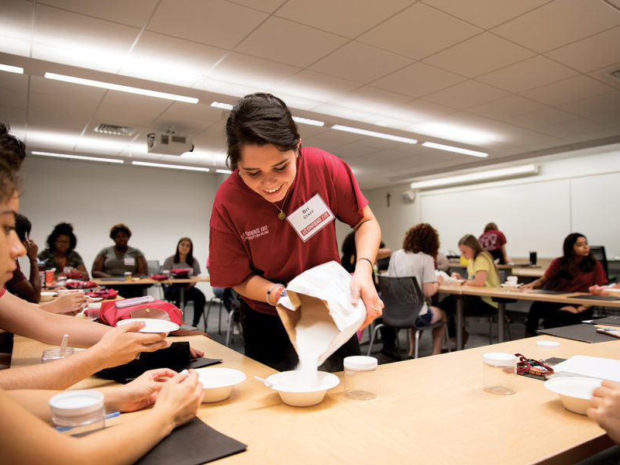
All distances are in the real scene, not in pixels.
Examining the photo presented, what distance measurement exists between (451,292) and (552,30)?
232 cm

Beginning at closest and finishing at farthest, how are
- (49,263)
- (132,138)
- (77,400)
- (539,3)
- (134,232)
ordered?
(77,400) < (539,3) < (49,263) < (132,138) < (134,232)

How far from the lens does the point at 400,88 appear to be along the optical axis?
4531 millimetres

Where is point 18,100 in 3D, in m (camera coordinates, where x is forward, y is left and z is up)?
(4.81, 3.24, 1.47)

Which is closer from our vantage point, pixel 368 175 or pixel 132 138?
pixel 132 138

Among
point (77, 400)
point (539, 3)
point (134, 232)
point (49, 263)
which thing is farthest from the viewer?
point (134, 232)

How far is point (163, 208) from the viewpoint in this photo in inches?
357

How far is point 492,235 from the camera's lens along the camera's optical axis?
7498 millimetres

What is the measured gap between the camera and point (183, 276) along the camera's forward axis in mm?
5784

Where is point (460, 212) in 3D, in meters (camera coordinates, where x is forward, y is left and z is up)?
(9.12, -3.22, 0.42)

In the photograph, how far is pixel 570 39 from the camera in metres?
3.44

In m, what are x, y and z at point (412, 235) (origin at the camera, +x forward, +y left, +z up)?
(3.95, -0.95, -0.03)

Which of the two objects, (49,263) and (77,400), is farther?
(49,263)

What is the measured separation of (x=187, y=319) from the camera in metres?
7.15

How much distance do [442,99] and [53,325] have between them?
453 centimetres

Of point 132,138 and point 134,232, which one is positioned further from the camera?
point 134,232

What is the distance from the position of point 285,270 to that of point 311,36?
2.69 meters

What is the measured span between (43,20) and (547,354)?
12.9 ft

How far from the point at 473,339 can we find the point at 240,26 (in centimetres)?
420

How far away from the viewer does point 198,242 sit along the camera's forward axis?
9423mm

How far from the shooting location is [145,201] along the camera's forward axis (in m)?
8.87

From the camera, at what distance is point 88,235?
8259mm

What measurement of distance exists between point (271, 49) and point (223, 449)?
3518mm
